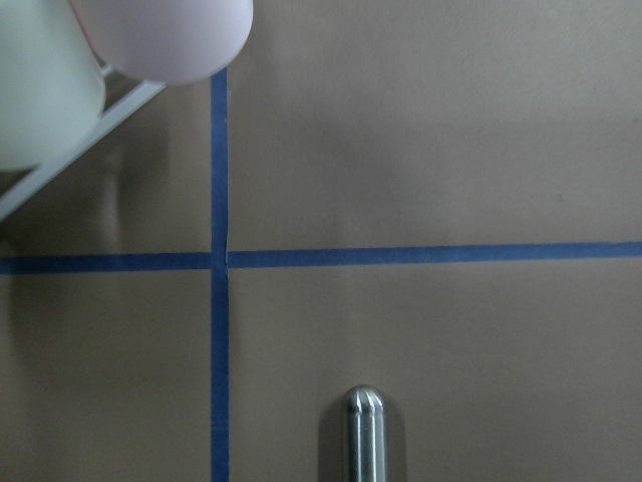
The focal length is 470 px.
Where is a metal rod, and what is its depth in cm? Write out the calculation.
Pixel: (364, 402)
Endpoints: (347, 434), (385, 433)
Apparent size = √((385 - 347)² + (434 - 433)²) = 38 px
True size ≈ 2.0 cm
Depth = focal length · true size / apparent size = 470 · 2.0 / 38 = 24.7 cm
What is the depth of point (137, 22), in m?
0.17
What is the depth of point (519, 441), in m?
0.26
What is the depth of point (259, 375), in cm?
25.9
